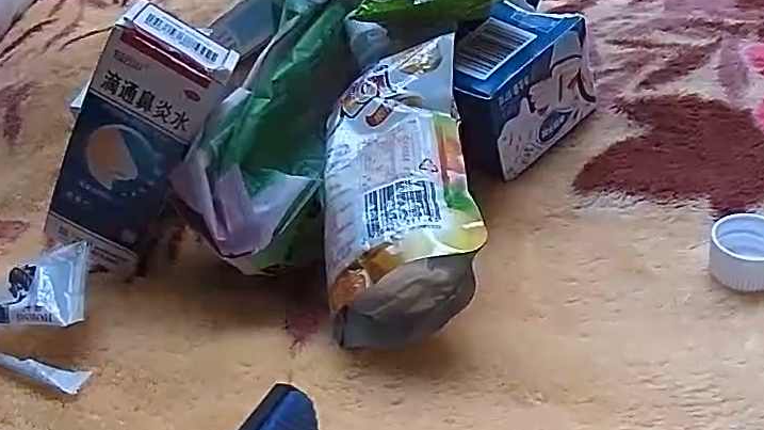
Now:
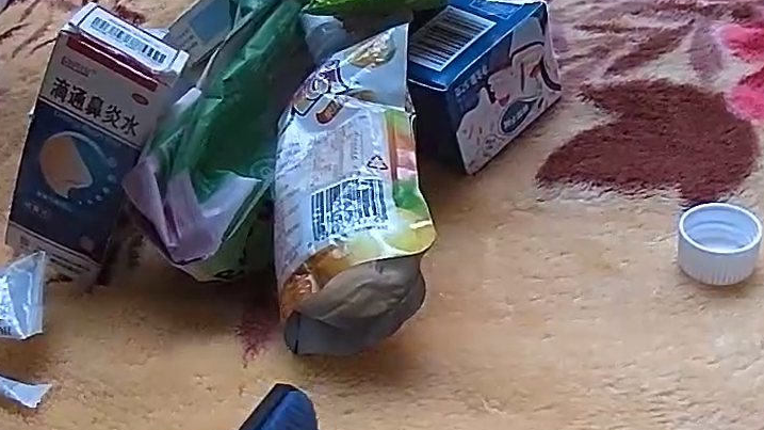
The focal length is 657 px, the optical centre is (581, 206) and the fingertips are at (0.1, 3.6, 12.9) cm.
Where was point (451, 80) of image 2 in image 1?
[495, 89]
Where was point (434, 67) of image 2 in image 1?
[478, 76]
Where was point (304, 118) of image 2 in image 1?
[353, 121]
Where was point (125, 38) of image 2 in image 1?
[178, 36]
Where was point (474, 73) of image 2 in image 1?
[517, 83]
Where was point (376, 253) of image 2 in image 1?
[428, 251]
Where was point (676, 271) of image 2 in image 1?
[707, 277]
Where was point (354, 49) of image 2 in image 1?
[400, 56]
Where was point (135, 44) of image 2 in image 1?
[188, 42]
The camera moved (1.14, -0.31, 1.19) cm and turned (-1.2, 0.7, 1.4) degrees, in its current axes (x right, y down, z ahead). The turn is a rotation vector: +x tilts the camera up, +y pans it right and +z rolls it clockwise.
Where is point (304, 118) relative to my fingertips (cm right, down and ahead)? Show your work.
Match in image 1: (353, 121)
Lens distortion: too large to triangulate
Depth ≈ 23.1 cm
Right of the camera ≈ -10.5 cm
Down from the camera ≈ -3.3 cm
From the fingertips = (right, down, depth) - fingertips = (-10.5, -3.3, 23.1) - (0.1, 3.6, 12.9) = (-10.6, -6.9, 10.2) cm
Would the fingertips close on that exact spot? no
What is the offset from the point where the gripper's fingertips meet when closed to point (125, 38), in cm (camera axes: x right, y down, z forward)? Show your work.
Match in image 1: (178, 36)
Lens distortion: too large to triangulate
Depth ≈ 19.6 cm
Right of the camera ≈ -17.1 cm
Down from the camera ≈ -6.3 cm
From the fingertips = (right, down, depth) - fingertips = (-17.1, -6.3, 19.6) - (0.1, 3.6, 12.9) = (-17.2, -9.9, 6.7) cm
Would the fingertips close on that exact spot? no
